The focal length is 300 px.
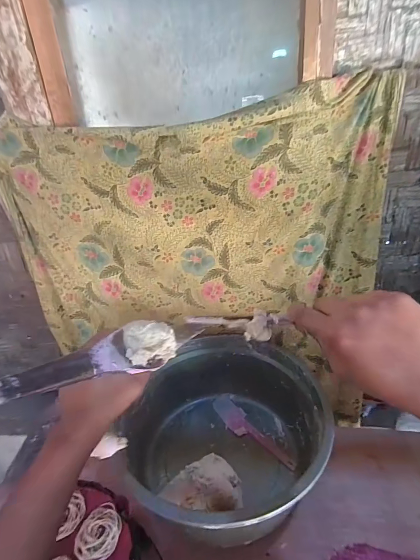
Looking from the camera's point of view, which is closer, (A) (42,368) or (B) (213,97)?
(A) (42,368)

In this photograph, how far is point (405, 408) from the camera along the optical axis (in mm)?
232

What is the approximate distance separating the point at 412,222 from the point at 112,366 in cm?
69.8

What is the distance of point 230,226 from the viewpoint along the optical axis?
1.993 ft

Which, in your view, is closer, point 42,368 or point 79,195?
point 42,368

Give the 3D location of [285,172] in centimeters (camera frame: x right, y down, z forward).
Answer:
(13.9, -19.7, 55.4)

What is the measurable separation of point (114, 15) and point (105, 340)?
0.578 m

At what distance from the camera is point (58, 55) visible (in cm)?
55.6

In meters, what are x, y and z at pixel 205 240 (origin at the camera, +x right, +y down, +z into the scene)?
(-0.010, -0.082, 0.625)

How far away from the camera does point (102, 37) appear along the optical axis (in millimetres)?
550

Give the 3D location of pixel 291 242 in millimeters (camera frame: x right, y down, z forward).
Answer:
(164, -76, 611)

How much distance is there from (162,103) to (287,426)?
2.458 feet

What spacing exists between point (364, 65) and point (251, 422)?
0.785 metres

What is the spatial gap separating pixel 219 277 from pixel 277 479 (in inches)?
16.66

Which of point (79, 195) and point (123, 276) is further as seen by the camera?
point (123, 276)

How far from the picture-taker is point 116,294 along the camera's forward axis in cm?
71.4

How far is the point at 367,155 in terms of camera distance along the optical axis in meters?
0.592

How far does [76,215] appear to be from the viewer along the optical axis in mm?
633

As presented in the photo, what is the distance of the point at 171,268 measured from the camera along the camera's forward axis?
665 millimetres

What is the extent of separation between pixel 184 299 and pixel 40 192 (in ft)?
1.231

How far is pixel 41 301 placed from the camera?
2.456 ft
